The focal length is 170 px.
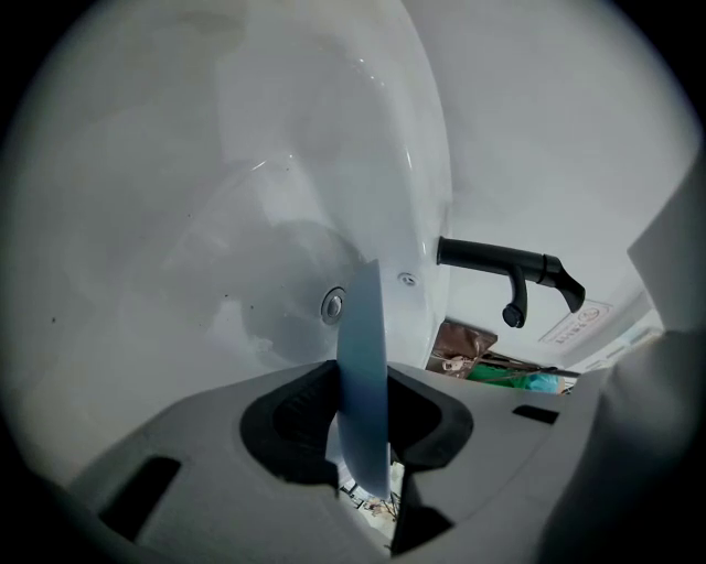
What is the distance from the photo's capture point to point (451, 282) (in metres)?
0.401

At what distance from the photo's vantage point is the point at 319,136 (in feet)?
0.369

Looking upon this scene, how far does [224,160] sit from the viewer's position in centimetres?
9.1

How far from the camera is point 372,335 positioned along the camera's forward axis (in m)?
0.093

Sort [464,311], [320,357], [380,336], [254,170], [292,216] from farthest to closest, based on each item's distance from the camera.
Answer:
[464,311] > [320,357] > [292,216] > [254,170] > [380,336]

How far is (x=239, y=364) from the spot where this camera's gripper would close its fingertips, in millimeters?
128

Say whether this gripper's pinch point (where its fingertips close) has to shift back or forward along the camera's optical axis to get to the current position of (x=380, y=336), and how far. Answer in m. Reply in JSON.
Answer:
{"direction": "back", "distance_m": 0.021}

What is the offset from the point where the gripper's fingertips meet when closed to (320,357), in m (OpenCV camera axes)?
(-0.062, 0.069, 0.141)

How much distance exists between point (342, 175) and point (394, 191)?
2.02 inches

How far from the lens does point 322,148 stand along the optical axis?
0.402 ft

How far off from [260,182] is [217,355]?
0.160 m

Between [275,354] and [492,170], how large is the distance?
15.11 inches

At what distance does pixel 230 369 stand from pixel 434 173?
294 mm

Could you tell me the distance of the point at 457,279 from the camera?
1.257 ft

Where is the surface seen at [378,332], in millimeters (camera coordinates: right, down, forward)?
(14, 28, 90)

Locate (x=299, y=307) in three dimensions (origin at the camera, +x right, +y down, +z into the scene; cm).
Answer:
(-6.8, 3.3, 20.0)

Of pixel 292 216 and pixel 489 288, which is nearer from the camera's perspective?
pixel 292 216

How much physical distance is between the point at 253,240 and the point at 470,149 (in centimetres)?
29.3

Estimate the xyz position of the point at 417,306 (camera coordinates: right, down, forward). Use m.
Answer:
(0.115, 0.046, 0.290)

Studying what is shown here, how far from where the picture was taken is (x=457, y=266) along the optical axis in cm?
22.4

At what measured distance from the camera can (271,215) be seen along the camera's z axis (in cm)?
14.1

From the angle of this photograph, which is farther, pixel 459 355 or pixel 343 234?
pixel 459 355

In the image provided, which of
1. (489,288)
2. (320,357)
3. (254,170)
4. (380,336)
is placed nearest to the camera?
(380,336)

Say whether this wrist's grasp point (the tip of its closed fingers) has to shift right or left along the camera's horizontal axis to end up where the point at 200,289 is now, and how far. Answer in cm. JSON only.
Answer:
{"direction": "left", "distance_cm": 12.6}

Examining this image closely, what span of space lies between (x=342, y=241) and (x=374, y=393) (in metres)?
0.183

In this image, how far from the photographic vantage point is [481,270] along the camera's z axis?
0.665 feet

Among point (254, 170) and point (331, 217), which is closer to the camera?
point (254, 170)
